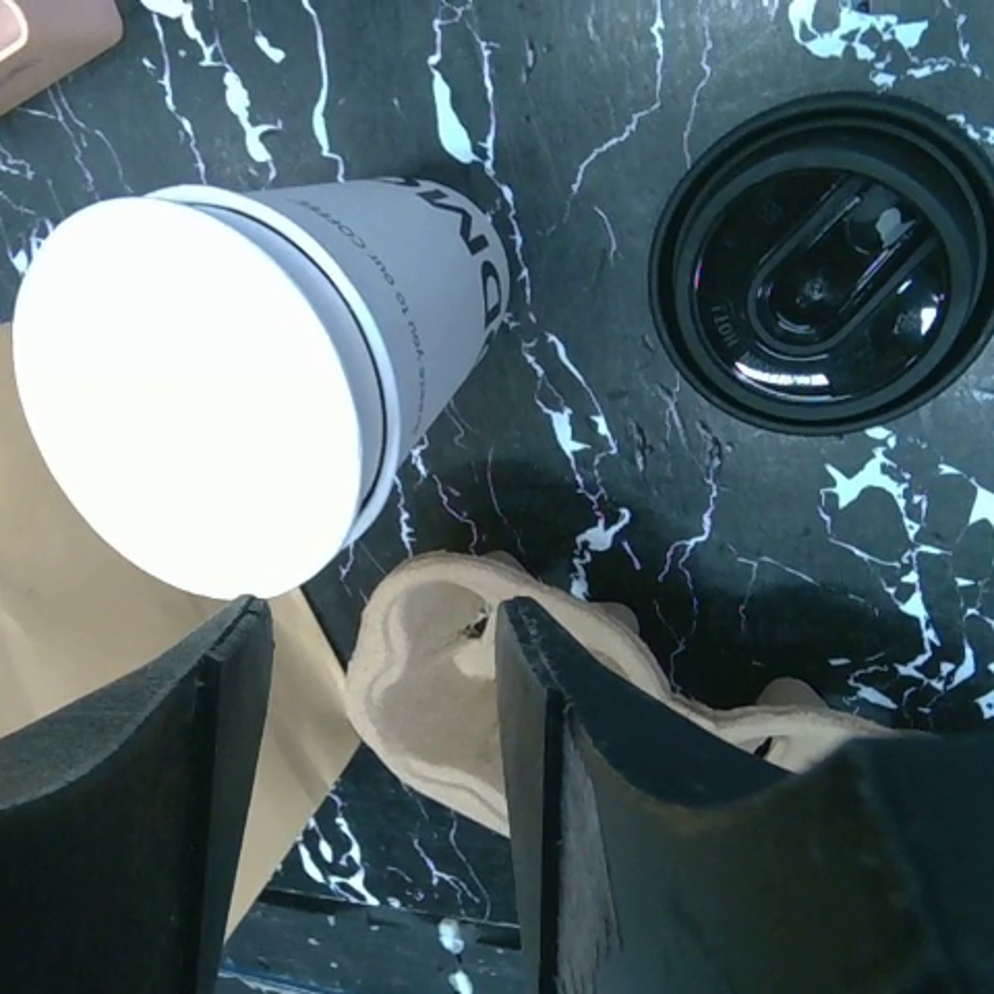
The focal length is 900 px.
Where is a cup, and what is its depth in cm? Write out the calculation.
Pixel: (249, 373)
Edge pixels: (256, 191), (269, 594)
Apparent span = sqrt((269 - 256)^2 + (594 - 191)^2) = 403 px
Real span: about 8.4 cm
Depth = focal length * real span / apparent span = 900 * 8.4 / 403 = 18.8 cm
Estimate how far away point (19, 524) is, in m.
0.27
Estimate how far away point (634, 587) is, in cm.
31.0
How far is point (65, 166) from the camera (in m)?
0.33
